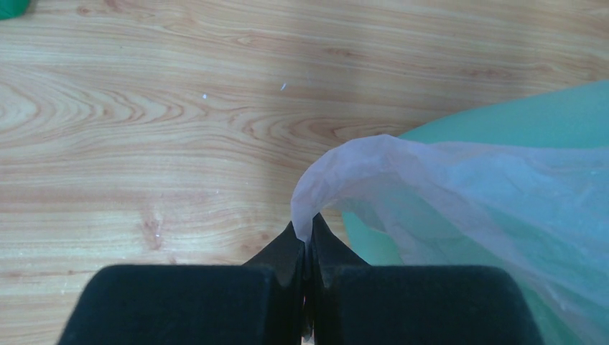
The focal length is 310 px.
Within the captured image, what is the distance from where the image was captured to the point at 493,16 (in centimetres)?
29.1

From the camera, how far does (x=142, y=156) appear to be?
0.795 feet

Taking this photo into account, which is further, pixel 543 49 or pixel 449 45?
pixel 543 49

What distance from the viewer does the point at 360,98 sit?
27.3 centimetres

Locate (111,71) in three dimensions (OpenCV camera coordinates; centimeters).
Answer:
(-15.0, -7.9, 23.2)

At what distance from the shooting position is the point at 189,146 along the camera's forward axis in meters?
0.249

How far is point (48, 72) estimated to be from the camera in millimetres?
224

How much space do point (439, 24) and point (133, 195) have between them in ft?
0.993

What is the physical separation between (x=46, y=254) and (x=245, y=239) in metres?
0.151

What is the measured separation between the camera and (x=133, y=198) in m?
0.244

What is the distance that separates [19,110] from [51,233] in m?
0.093

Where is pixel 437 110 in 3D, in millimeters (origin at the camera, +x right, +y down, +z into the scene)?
(120, -61, 290)

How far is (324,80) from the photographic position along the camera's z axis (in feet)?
0.870

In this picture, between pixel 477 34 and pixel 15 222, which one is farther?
pixel 477 34

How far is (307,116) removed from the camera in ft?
0.871

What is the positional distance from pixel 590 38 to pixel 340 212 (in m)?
0.317

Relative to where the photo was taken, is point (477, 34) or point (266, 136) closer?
point (266, 136)

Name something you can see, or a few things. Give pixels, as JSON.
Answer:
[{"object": "bin wall", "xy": [517, 118]}]
